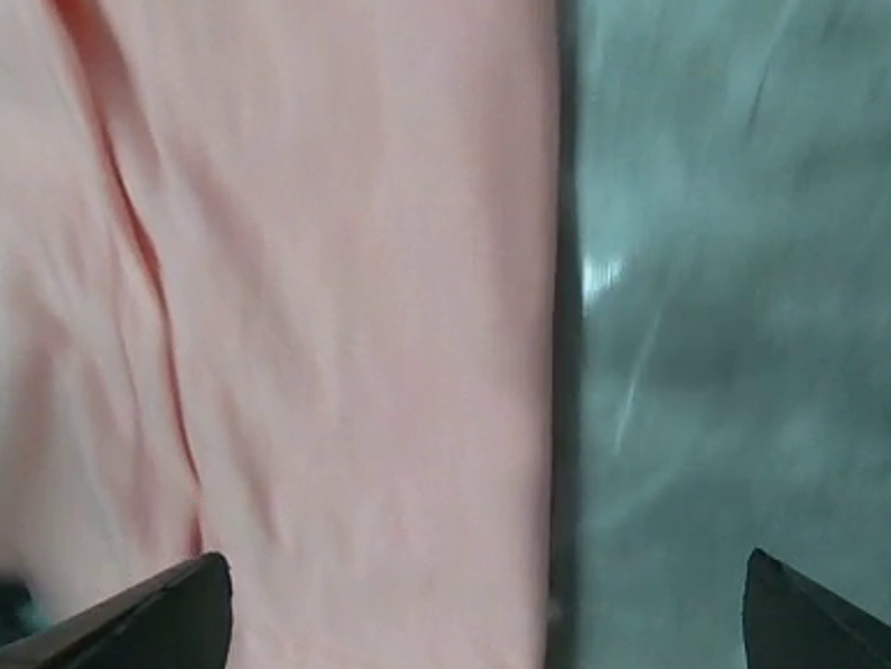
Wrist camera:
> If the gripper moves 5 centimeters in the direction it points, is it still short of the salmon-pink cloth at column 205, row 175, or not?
Yes
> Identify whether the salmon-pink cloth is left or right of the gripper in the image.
Left
